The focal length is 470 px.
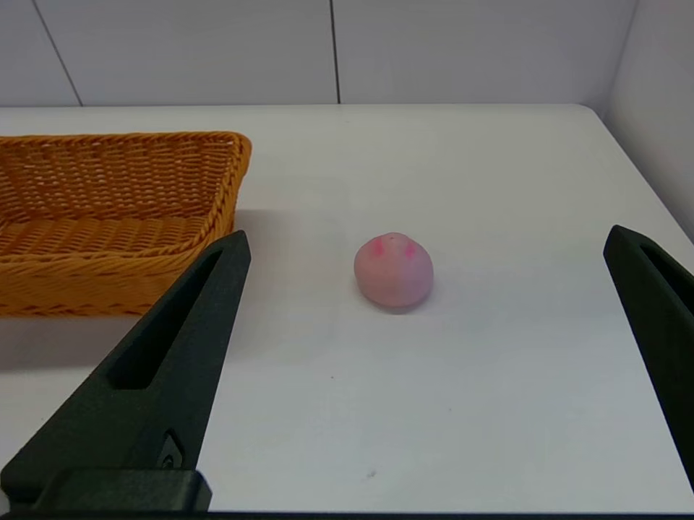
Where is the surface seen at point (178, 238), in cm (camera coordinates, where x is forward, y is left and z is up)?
(44.4, 15.5, 2.0)

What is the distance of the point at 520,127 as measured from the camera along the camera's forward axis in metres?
0.60

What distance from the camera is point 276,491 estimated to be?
0.26 metres

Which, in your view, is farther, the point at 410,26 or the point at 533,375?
the point at 410,26

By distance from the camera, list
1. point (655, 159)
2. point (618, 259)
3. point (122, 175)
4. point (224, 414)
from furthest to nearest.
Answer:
point (655, 159) → point (122, 175) → point (224, 414) → point (618, 259)

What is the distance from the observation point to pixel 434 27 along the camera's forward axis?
608 mm

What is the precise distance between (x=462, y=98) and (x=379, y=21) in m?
0.16

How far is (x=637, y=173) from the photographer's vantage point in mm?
491

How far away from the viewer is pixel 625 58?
596mm

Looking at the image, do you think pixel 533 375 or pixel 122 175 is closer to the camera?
pixel 533 375

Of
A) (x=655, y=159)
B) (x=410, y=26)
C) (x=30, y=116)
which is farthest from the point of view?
(x=30, y=116)

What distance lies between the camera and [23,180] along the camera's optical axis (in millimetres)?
459

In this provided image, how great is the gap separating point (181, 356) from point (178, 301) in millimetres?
17

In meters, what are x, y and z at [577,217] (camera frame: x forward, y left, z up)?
(0.439, -0.225, 0.042)

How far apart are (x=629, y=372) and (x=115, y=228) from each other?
45.5cm

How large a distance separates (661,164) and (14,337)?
0.65 meters

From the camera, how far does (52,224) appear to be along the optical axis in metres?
0.47

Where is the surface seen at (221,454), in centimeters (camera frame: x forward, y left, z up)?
(28.4, 7.4, -11.7)

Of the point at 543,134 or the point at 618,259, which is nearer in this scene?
the point at 618,259

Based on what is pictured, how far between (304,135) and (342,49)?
0.14 metres

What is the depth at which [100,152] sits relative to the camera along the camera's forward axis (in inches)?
17.43

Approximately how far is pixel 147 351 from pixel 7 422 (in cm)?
30.3

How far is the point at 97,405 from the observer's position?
0.07 metres
